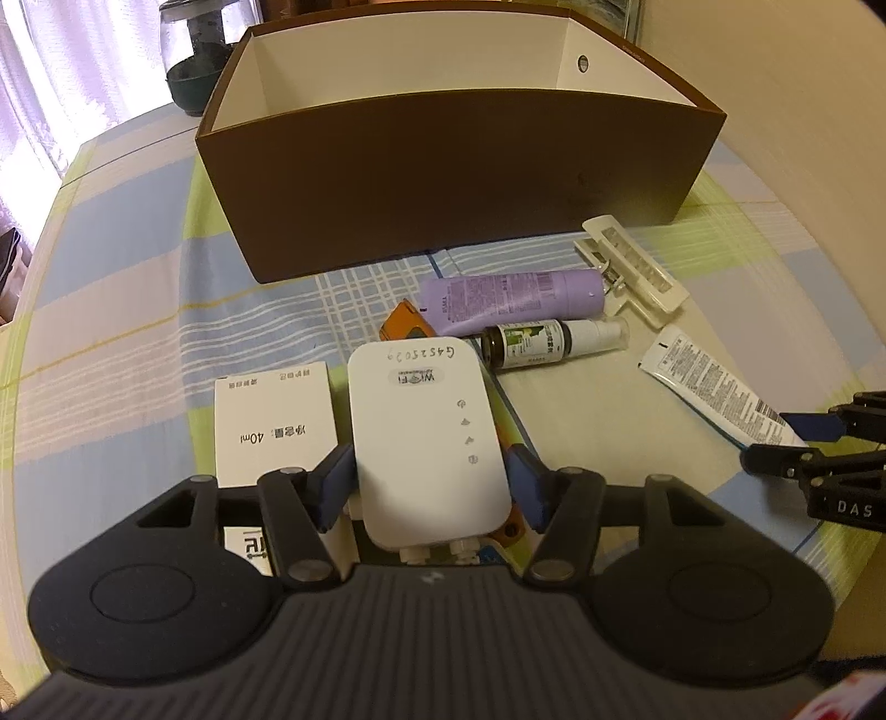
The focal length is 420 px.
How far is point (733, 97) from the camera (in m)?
0.358
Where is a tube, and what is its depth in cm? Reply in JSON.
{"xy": [675, 361], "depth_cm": 23.6}
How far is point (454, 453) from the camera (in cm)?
14.5
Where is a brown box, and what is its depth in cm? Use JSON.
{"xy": [367, 133], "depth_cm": 18.5}
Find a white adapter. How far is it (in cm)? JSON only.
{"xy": [426, 443], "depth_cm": 14.6}
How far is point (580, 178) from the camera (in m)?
0.243
